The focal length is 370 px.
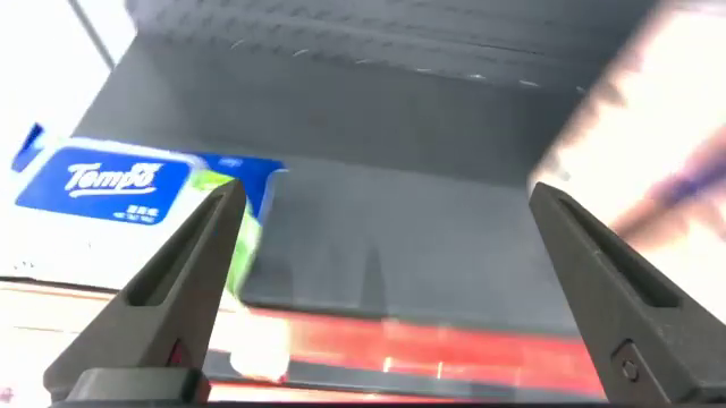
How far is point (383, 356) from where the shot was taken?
291 mm

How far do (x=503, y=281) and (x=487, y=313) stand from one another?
35 mm

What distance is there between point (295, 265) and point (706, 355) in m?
0.28

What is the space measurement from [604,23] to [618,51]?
0.05 m

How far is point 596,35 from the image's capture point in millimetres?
417

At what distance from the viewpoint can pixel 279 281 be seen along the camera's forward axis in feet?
1.02

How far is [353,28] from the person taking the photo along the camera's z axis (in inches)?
17.03

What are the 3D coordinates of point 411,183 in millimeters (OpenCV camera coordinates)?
(52, -27, 378)

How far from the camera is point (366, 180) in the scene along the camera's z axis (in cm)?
37.5

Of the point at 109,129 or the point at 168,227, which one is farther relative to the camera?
the point at 109,129

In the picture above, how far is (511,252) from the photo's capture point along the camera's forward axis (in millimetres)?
346

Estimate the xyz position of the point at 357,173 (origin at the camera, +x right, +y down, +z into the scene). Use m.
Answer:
(-0.003, -0.036, 0.378)

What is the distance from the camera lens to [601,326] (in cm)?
8.6

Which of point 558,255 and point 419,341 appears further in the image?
point 419,341

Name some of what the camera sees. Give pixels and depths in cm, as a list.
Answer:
- blue tissue pack (114, 180): 25.5 cm

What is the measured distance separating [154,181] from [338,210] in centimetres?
15.8

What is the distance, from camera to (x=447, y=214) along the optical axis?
1.193 feet

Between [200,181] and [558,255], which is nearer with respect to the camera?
[558,255]
